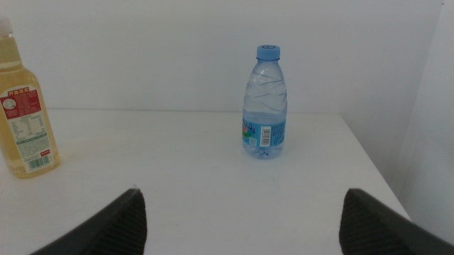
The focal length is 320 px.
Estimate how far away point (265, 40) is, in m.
0.58
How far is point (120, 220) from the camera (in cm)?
9.5
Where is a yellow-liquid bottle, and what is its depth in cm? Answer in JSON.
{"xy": [27, 142], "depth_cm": 41.8}
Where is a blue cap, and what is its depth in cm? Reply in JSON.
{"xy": [268, 52], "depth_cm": 42.4}
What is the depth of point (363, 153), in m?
0.51
